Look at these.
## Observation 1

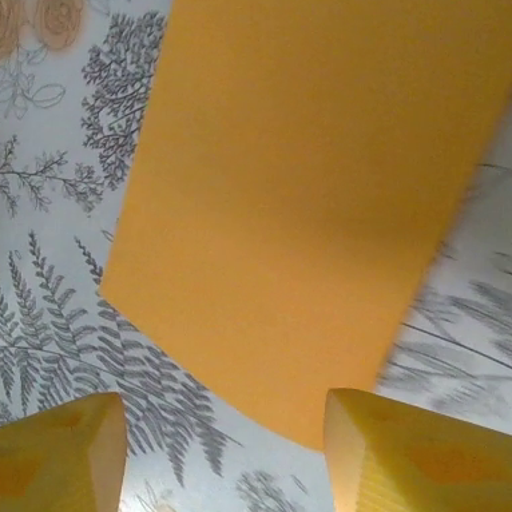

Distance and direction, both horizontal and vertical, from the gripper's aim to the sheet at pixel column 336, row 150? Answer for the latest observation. 2.9 centimetres to the right / 3.1 centimetres up
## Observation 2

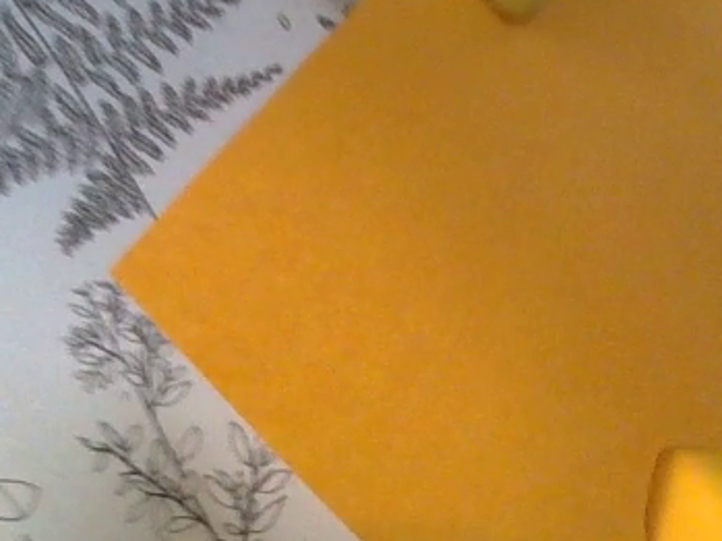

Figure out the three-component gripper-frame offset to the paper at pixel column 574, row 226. 3.5 centimetres to the right / 2.0 centimetres up / 2.7 centimetres forward
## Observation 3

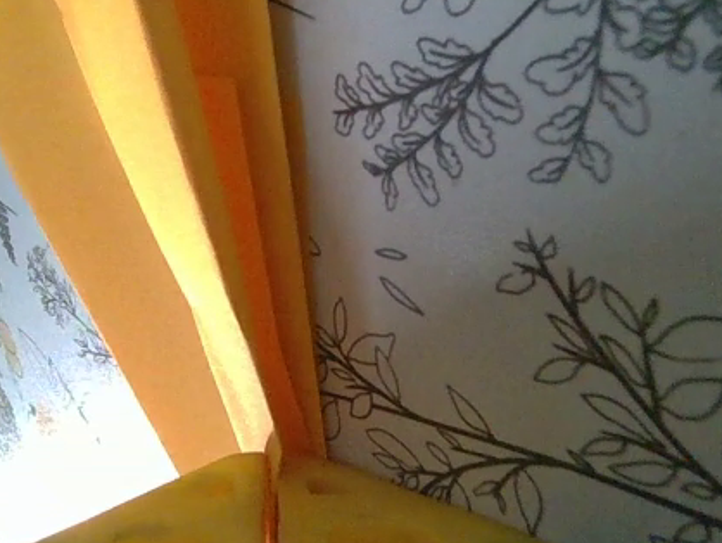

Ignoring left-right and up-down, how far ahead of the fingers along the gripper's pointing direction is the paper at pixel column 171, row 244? 1.3 centimetres
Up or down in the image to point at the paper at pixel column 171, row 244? up
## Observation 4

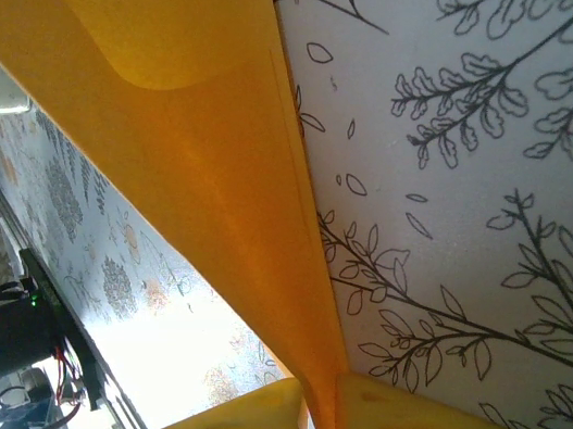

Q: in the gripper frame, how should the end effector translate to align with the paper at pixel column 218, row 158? 2.2 centimetres to the left / 4.9 centimetres up
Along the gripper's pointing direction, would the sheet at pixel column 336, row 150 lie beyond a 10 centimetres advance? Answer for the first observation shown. no
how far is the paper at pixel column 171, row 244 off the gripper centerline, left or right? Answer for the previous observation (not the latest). 1.3 centimetres to the left
